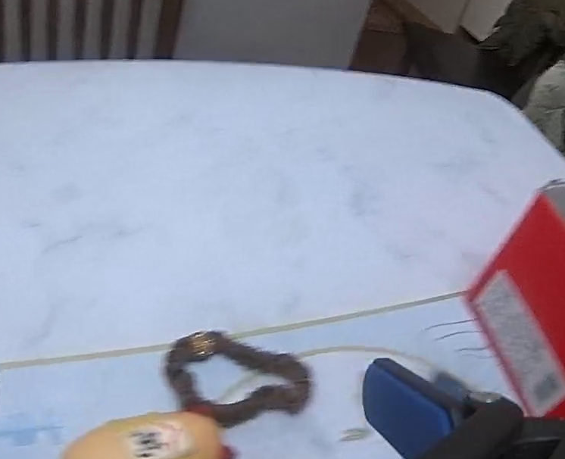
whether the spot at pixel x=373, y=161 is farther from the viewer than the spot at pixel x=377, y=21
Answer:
No.
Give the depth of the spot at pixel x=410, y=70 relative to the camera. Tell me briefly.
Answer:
The spot at pixel x=410, y=70 sits 153.8 cm from the camera.
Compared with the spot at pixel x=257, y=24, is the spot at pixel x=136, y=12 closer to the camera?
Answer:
Yes.
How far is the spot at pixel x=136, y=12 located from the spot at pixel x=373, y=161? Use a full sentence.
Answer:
Measured in 3D, the distance from the spot at pixel x=136, y=12 to the spot at pixel x=373, y=161 is 71.4 cm.
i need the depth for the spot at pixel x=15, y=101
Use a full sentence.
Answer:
The spot at pixel x=15, y=101 appears at a camera distance of 42.2 cm.
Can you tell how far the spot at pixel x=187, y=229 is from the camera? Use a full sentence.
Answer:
The camera depth at the spot at pixel x=187, y=229 is 37.9 cm.
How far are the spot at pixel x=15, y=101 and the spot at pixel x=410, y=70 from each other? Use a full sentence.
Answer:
The vector from the spot at pixel x=15, y=101 to the spot at pixel x=410, y=70 has a length of 130.5 cm.
